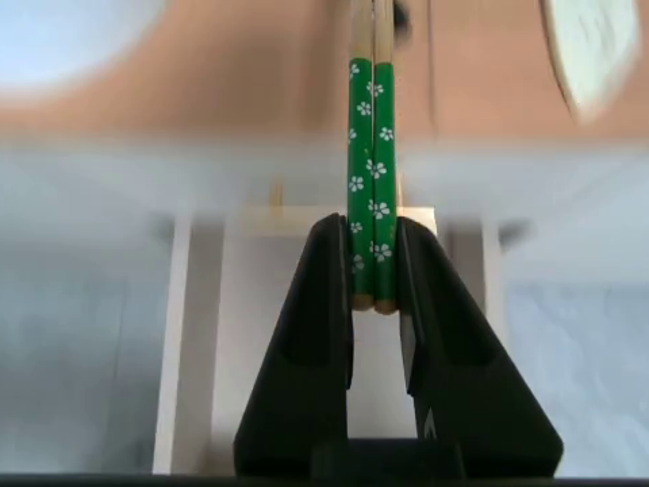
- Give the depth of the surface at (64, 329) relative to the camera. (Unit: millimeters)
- 1004 mm, roughly.
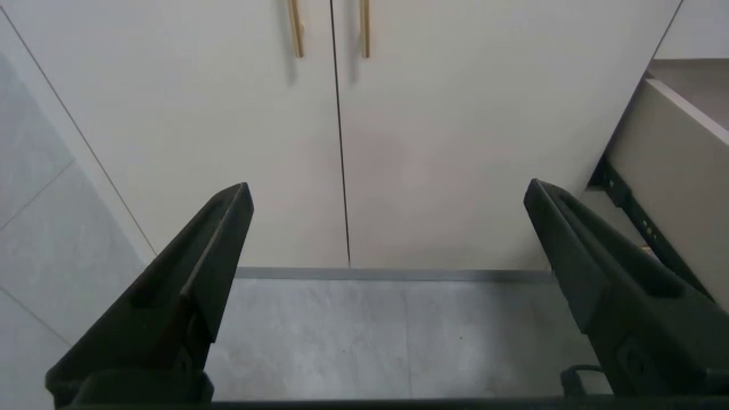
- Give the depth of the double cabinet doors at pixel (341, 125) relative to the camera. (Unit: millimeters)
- 550 mm, roughly.
